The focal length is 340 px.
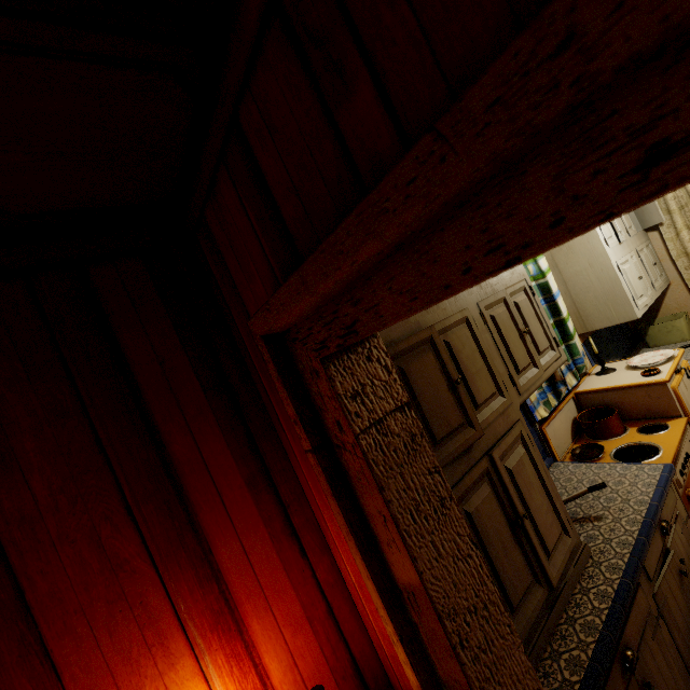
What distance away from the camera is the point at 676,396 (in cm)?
232

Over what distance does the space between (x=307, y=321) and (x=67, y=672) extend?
121 cm

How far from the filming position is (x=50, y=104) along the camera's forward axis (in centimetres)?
81

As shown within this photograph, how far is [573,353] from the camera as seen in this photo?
2902 millimetres

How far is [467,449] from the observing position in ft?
4.40

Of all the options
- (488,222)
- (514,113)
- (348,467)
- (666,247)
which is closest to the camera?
(514,113)

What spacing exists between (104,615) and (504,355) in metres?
1.76

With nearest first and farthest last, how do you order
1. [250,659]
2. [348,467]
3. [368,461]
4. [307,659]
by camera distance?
[368,461] → [348,467] → [250,659] → [307,659]

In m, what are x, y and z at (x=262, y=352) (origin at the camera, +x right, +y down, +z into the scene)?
(-0.24, 0.02, 1.01)

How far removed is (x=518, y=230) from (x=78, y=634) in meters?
1.52

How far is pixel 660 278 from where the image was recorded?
3.35m

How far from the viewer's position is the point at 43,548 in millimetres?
1018

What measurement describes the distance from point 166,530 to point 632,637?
5.73 feet

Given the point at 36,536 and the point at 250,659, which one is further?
the point at 250,659

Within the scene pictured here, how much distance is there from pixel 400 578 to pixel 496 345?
108 cm

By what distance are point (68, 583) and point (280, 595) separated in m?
0.69

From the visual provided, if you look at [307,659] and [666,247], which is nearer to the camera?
[307,659]

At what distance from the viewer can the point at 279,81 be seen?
2.47ft

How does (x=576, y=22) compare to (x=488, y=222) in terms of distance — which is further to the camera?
(x=488, y=222)

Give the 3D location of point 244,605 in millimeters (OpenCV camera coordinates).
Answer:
(-364, 941, 1247)

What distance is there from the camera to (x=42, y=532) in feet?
3.36

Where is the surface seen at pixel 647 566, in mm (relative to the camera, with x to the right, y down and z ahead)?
(1320, 967, 1506)

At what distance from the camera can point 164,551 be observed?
3.83ft
